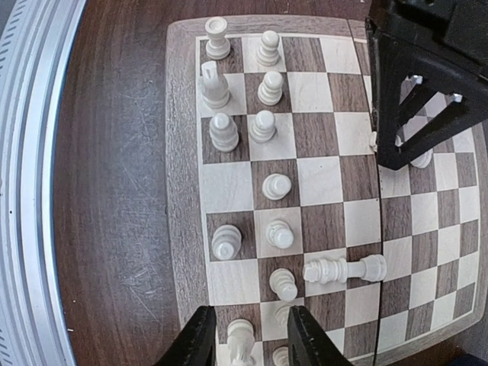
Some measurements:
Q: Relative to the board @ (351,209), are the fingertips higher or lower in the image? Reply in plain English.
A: The fingertips are lower in the image.
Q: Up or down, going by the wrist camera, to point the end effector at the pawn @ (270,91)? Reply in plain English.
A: Up, in the image.
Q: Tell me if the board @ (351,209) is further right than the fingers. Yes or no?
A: yes
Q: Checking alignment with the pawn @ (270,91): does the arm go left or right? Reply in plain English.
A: The pawn @ (270,91)? right.
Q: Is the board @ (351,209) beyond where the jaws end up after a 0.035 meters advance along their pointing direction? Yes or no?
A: yes
